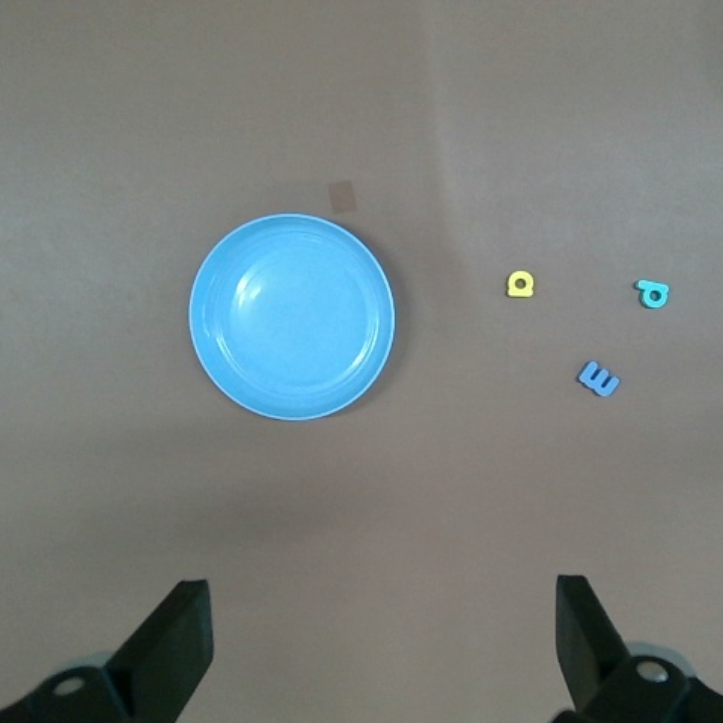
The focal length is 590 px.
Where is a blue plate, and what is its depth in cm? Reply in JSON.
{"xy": [292, 309], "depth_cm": 58.0}
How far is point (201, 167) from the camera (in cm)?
56.8
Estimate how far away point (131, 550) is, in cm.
61.1
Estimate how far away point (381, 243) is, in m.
0.58
